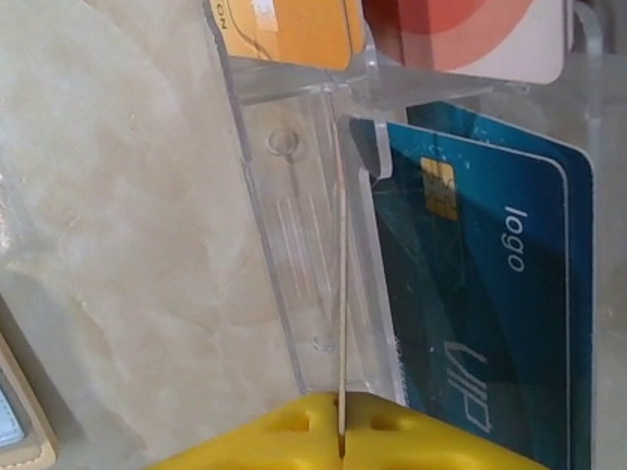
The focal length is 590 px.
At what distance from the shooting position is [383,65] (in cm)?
9.5

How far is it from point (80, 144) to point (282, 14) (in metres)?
0.072

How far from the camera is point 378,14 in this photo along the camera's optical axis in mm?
91

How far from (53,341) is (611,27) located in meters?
0.160

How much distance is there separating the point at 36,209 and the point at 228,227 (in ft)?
0.161

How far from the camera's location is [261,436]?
0.077 meters

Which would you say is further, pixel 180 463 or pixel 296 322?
pixel 296 322

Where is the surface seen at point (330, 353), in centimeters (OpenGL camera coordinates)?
(0.5, -3.5, -18.0)

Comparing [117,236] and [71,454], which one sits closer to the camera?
[117,236]

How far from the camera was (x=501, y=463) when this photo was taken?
0.069 meters

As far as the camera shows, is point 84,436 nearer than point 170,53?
No

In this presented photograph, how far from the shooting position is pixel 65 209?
15.4 cm

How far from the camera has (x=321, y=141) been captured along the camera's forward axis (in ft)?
0.490

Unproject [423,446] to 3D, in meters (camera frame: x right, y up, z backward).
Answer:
(0.014, -0.026, -0.074)

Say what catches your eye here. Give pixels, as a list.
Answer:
- blue card [513,271]
- clear rack [296,225]

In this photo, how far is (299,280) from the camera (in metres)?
0.168

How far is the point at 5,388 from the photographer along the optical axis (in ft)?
0.571
